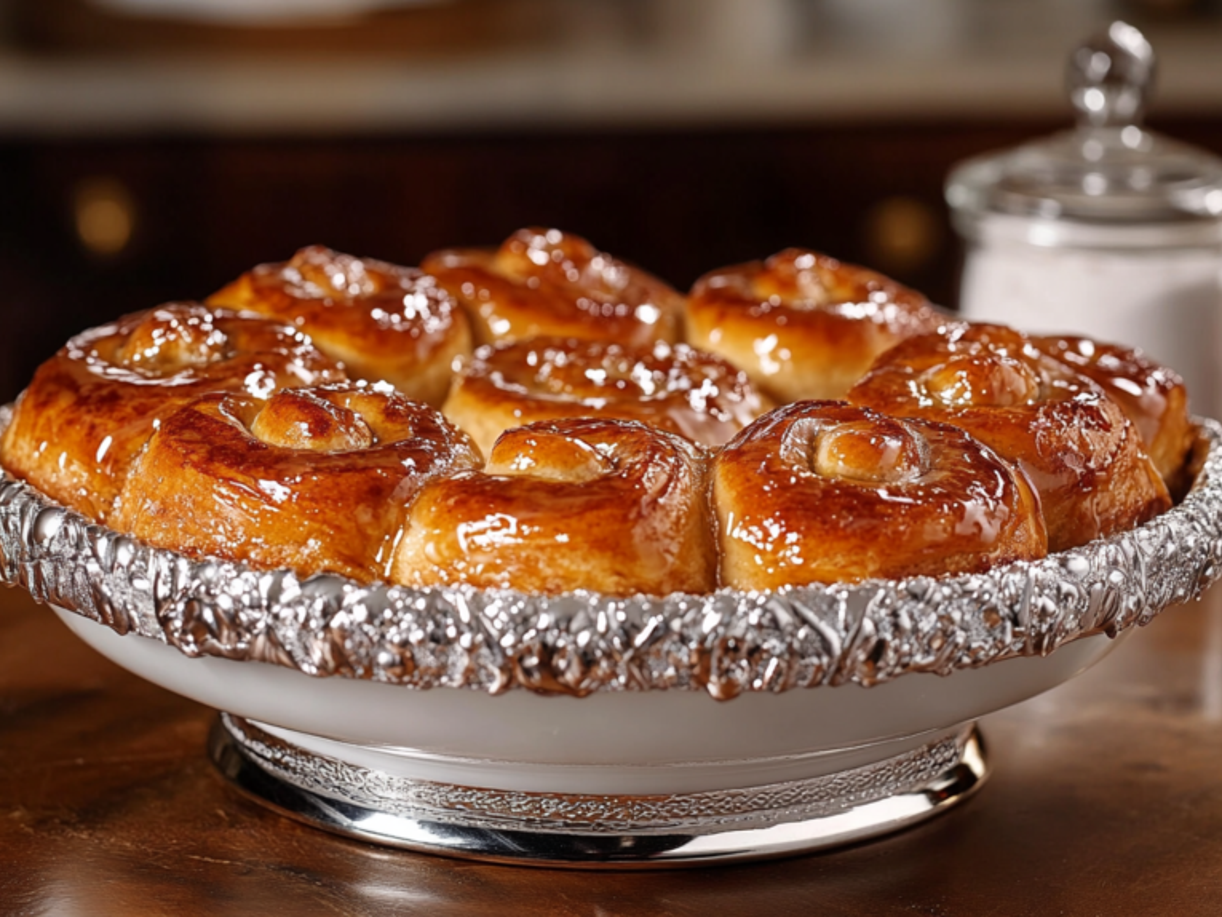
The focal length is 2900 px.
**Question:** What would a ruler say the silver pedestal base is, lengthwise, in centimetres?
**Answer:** 19.4 cm

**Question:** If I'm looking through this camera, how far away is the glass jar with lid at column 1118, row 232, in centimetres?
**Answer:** 107.3 cm

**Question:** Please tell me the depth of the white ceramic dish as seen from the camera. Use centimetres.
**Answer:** 67.9 cm

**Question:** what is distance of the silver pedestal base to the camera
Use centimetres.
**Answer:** 73.8 cm

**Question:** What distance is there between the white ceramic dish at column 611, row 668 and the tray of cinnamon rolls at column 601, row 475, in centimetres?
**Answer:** 5.8 cm

